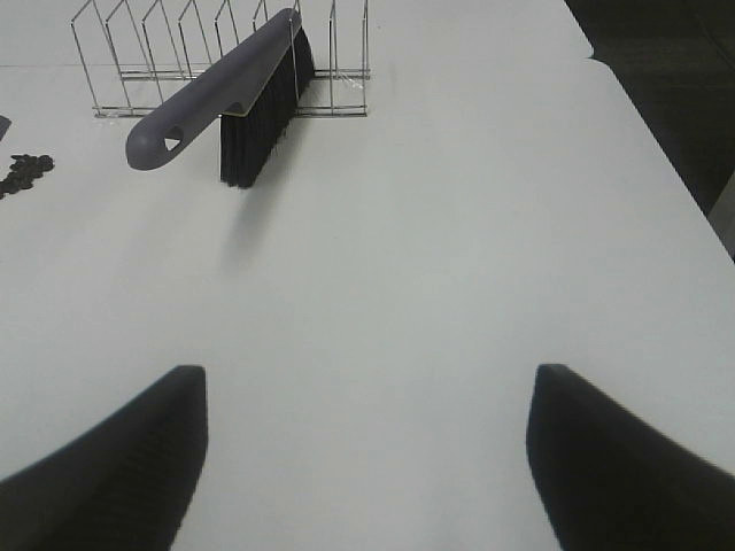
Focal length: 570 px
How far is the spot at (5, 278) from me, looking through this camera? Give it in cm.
~46.8 cm
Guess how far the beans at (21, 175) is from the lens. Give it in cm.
~55.8 cm
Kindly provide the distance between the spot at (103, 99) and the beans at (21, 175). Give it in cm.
~14.3 cm
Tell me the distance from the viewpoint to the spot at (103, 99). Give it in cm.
~65.5 cm
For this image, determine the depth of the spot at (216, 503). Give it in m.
~0.347 m
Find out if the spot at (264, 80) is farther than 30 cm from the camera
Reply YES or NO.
YES
